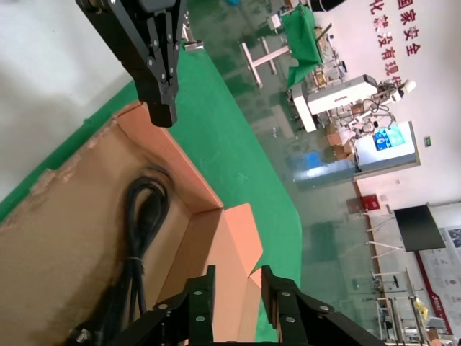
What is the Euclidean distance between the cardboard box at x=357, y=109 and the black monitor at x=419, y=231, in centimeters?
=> Somewhere around 251.9 cm.
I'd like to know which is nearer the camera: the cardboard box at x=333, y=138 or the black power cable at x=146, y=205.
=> Pretty sure it's the black power cable.
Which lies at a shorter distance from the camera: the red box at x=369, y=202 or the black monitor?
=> The black monitor, by the look of it.
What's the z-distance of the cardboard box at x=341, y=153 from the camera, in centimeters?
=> Estimated at 583.5 cm.
